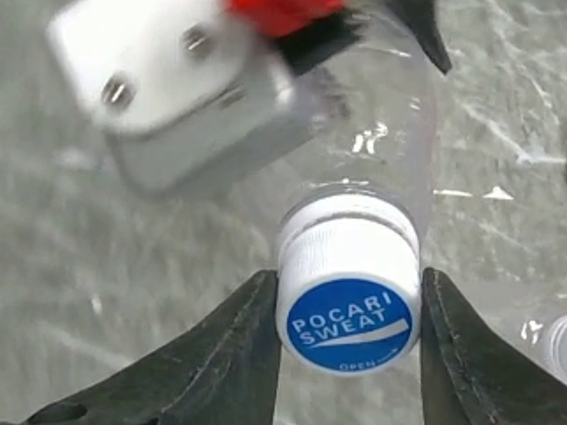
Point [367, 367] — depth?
I'd say 13.8 centimetres.
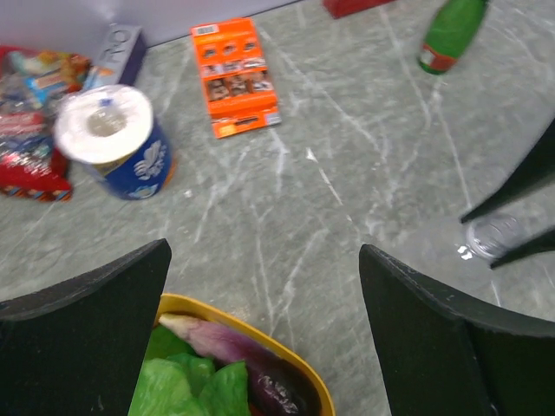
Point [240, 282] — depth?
I'd say 41.3 centimetres.
